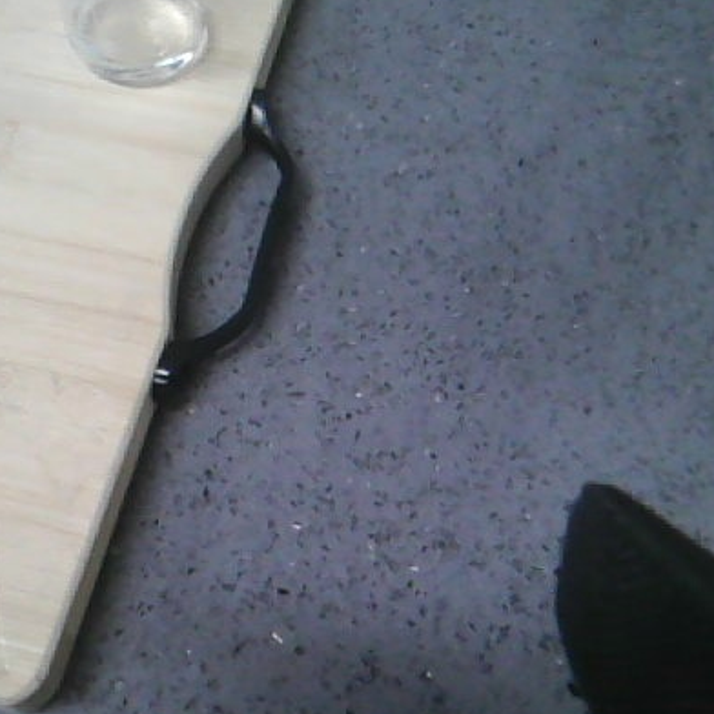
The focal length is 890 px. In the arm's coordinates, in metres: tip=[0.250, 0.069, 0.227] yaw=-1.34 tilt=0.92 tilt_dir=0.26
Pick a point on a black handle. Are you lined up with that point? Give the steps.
Black handle: pixel (183, 356)
Where the gripper would land if lowered vertically: (313, 698)
Gap right in the image ≈ -0.031 m
Gap up in the image ≈ 0.083 m
Image right, in the arm's axes = (cos(yaw), sin(yaw)) = (cos(-1.34), sin(-1.34)) = (0.229, -0.973)
Image up, in the arm's axes = (-sin(yaw), cos(yaw)) = (0.973, 0.229)
Move = gap right * image right + gap up * image up = -0.031 * (0.229, -0.973) + 0.083 * (0.973, 0.229) = (0.074, 0.049) m
Goal = tip + move = (0.250, 0.069) + (0.074, 0.049) = (0.324, 0.118) m
Distance to move = sqrt(0.074^2 + 0.049^2) = 0.089 m
Lined up (within 0.02 m)? 0.089 >= 0.02, so no
